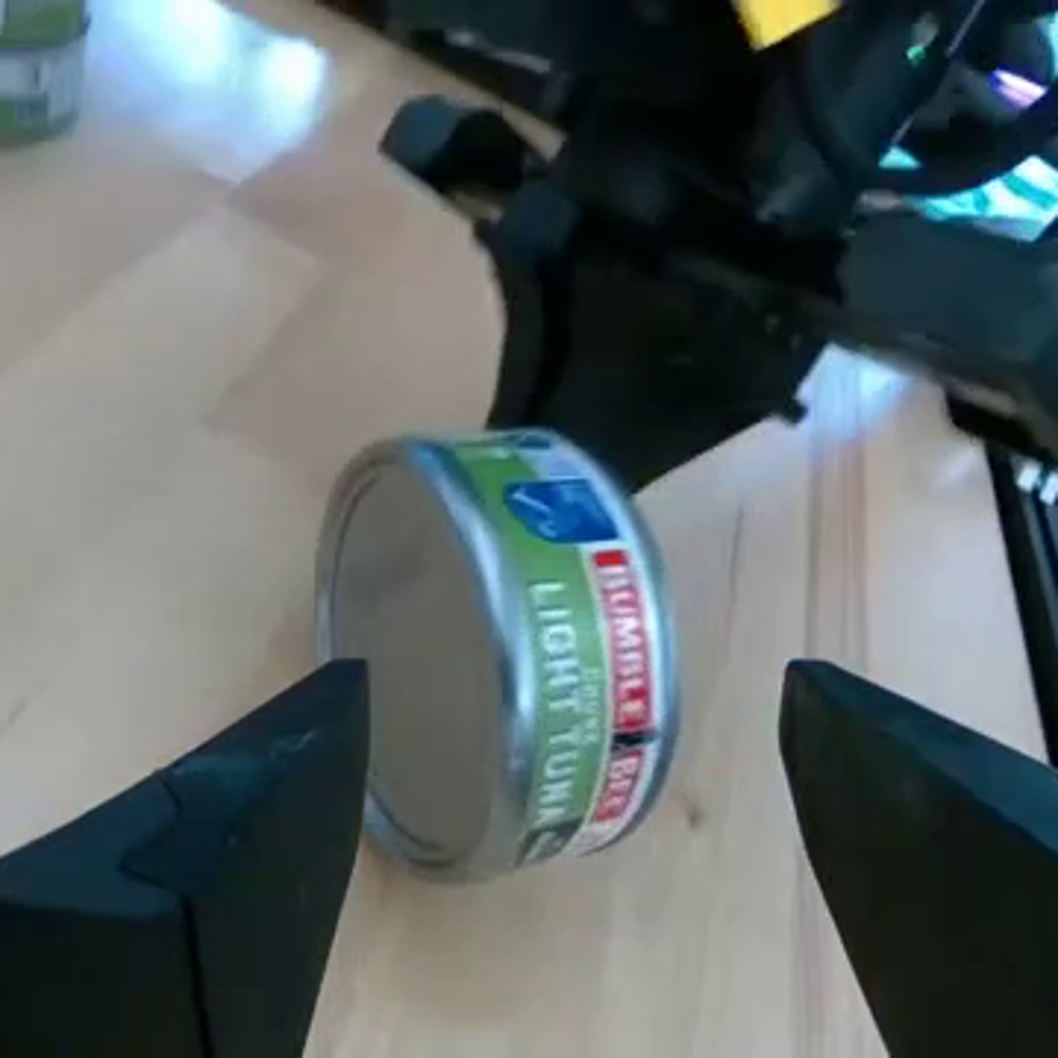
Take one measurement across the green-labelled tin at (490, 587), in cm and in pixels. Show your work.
Real span ≈ 7.1 cm
Opposite edges: (480, 436), (511, 867)
Span in pixels = √((511 − 480)² + (867 − 436)²) = 432 px
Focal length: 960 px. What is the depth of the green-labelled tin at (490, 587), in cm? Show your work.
Depth = focal length × real span / span in pixels = 960 × 7.1 / 432 = 15.8 cm
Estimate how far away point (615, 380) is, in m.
0.204
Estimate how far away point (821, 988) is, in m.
0.213
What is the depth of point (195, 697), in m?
0.202
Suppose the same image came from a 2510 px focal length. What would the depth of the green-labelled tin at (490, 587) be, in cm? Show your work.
Depth = focal length × real span / span in pixels = 2510 × 7.1 / 432 = 41.3 cm
